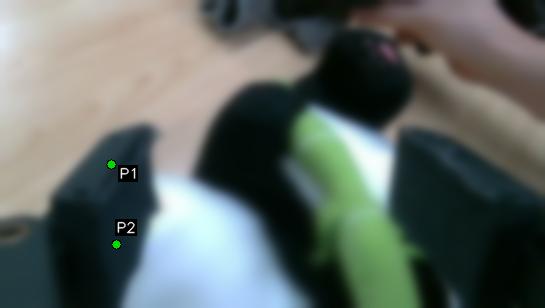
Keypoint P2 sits 73 mm from the camera.
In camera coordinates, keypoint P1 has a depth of 76 mm.
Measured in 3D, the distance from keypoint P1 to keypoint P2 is 16 mm.
